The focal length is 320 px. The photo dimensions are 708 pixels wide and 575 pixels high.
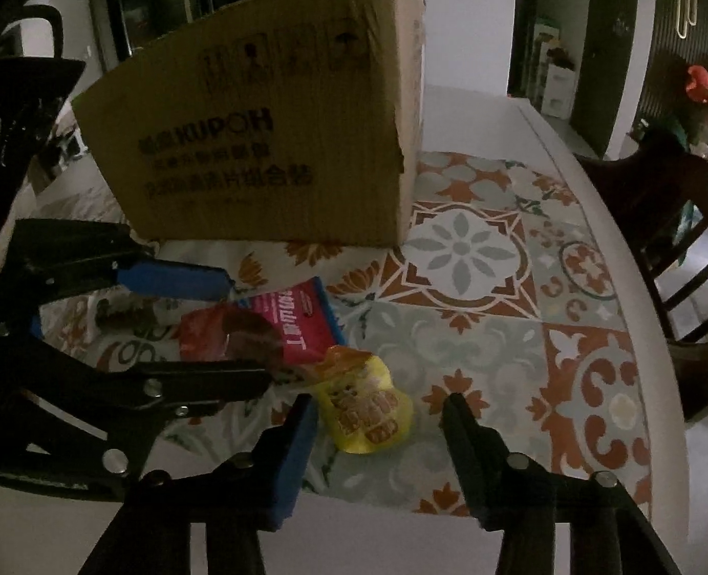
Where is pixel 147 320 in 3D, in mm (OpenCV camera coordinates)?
(-132, 17, 169)

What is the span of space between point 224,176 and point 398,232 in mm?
107

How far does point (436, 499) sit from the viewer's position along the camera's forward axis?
0.10m

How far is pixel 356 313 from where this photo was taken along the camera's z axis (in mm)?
161

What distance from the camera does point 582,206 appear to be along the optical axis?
20.7 centimetres

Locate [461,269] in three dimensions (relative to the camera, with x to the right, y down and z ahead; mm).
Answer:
(61, -11, 174)

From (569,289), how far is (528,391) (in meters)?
0.08

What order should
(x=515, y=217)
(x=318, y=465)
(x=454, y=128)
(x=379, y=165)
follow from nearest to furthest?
(x=318, y=465), (x=379, y=165), (x=515, y=217), (x=454, y=128)

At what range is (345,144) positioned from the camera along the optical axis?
13.7cm

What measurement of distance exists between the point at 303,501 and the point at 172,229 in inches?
8.27

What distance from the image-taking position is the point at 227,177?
0.547ft

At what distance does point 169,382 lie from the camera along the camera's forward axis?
0.08m

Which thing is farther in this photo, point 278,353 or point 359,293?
point 359,293

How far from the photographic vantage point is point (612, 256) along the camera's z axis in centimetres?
16.9

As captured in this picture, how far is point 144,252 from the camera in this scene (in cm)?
12.8

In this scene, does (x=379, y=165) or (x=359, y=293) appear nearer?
(x=379, y=165)

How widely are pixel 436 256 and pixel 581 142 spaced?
2.97m
